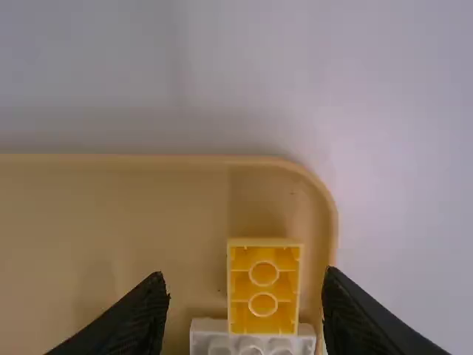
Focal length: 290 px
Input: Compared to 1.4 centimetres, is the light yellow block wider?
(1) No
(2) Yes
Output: 2
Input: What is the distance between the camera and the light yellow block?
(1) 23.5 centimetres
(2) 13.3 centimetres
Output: 2
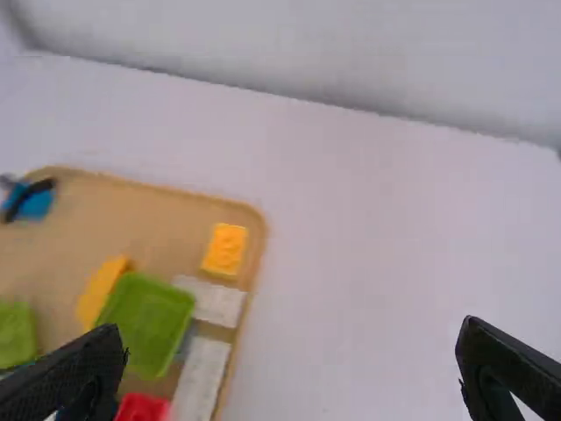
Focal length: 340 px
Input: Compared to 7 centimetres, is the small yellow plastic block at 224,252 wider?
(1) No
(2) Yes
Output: 1
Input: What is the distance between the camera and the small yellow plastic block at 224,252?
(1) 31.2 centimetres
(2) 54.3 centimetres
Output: 1
